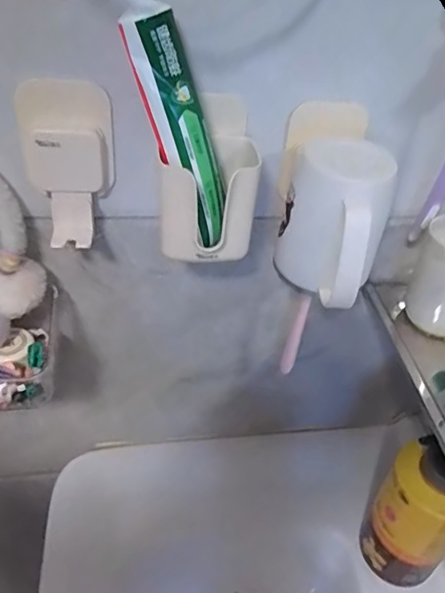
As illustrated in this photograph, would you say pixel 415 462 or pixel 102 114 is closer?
pixel 102 114

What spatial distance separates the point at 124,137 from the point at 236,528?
0.477 m

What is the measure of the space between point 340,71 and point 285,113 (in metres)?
0.054

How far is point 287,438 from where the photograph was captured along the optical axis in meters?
0.678

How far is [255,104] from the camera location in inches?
16.33

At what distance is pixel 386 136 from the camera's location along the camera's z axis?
1.489 ft

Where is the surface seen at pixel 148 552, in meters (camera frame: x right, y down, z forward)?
(-0.086, 0.298, 0.614)

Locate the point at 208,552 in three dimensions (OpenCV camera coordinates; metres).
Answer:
(-0.016, 0.307, 0.630)

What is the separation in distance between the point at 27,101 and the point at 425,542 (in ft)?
1.739

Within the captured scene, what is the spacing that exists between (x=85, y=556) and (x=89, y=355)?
0.230 m

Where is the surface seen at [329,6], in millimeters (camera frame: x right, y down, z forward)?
(79, -213, 376)

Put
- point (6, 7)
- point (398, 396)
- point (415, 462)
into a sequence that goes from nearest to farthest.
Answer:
point (6, 7)
point (415, 462)
point (398, 396)

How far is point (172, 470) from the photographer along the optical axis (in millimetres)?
638

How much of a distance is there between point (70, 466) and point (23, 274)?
310mm

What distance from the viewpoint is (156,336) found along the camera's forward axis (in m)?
0.568

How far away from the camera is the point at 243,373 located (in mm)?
624

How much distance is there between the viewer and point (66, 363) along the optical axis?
57.5cm

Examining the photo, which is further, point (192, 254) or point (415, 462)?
point (415, 462)

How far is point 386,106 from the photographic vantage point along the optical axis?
438 mm

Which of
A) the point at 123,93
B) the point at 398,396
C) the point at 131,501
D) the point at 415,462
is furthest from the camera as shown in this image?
the point at 398,396

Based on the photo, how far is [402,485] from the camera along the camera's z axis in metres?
0.514

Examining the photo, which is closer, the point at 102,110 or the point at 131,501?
the point at 102,110

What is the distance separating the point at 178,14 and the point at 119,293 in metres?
0.268
